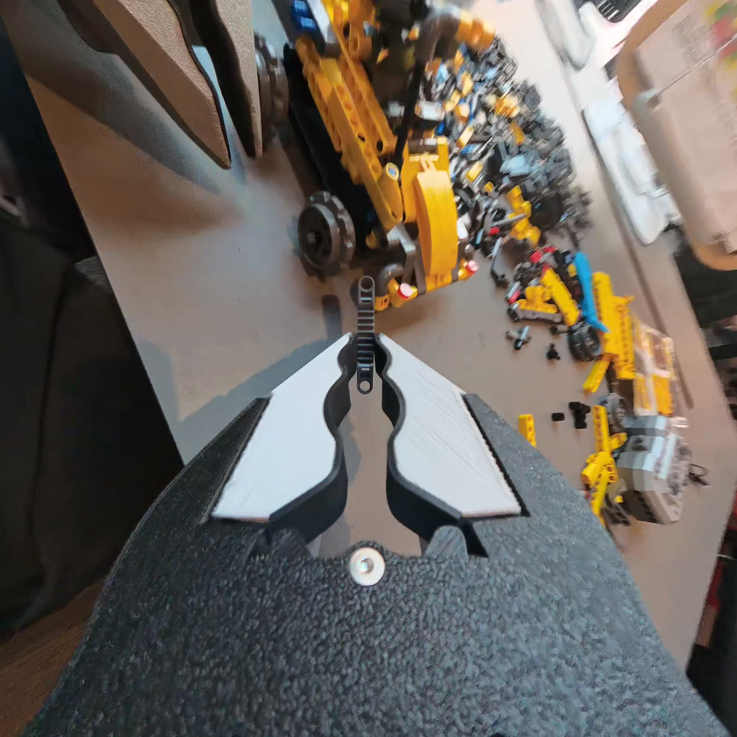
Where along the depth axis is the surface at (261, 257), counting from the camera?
0.163 m
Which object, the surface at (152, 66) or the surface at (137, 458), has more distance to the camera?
the surface at (137, 458)
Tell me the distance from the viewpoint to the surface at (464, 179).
0.257 m
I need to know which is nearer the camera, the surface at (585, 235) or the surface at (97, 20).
the surface at (97, 20)
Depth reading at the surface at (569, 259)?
0.324 m
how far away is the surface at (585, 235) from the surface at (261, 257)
0.390 m
